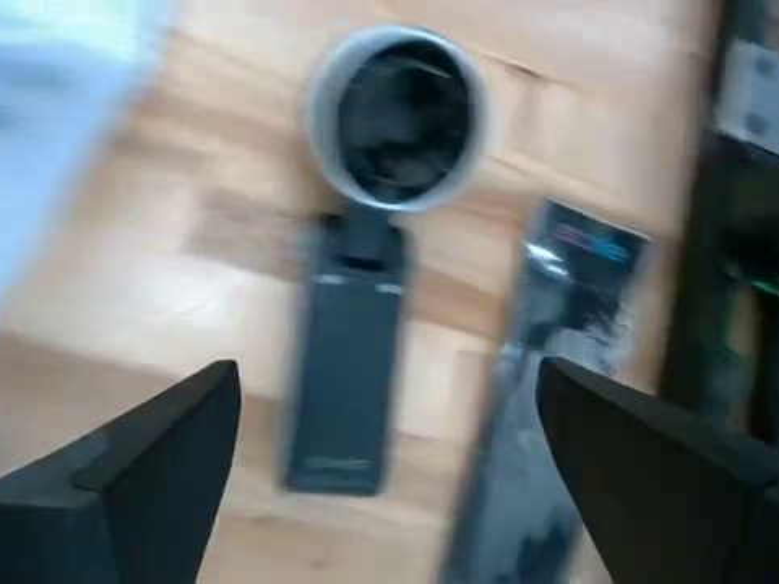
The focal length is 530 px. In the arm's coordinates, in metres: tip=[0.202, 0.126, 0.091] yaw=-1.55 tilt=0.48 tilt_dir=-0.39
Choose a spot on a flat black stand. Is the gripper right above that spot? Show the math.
Flat black stand: at (348, 390)
Where the gripper would land: (325, 362)
Gap right in the image ≈ 0.009 m
Gap up in the image ≈ -0.011 m
Image right, in the arm's axes = (cos(yaw), sin(yaw)) = (cos(-1.55), sin(-1.55)) = (0.021, -1.000)
Image up, in the arm's axes = (-sin(yaw), cos(yaw)) = (1.000, 0.021)
Move = gap right * image right + gap up * image up = 0.009 * (0.021, -1.000) + (-0.011) * (1.000, 0.021) = (-0.011, -0.009) m
Goal = tip + move = (0.202, 0.126) + (-0.011, -0.009) = (0.191, 0.117) m
Length of the move = sqrt((-0.011)^2 + (-0.009)^2) = 0.014 m
Lined up (within 0.02 m)? 0.014 < 0.02, so yes
